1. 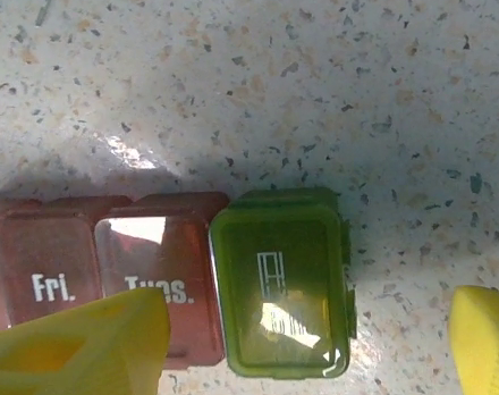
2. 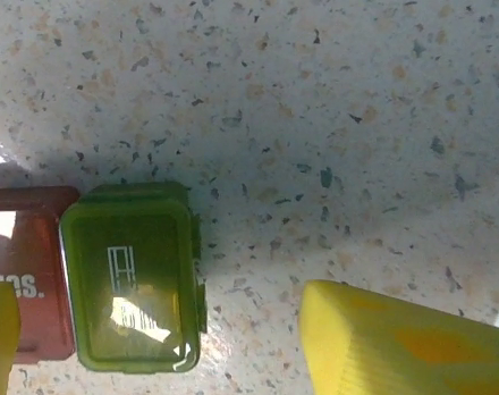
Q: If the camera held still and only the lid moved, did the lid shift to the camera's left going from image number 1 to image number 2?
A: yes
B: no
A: A
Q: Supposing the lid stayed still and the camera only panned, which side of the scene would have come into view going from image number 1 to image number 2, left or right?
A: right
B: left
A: A
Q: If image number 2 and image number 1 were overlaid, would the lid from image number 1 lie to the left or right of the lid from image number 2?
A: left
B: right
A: B
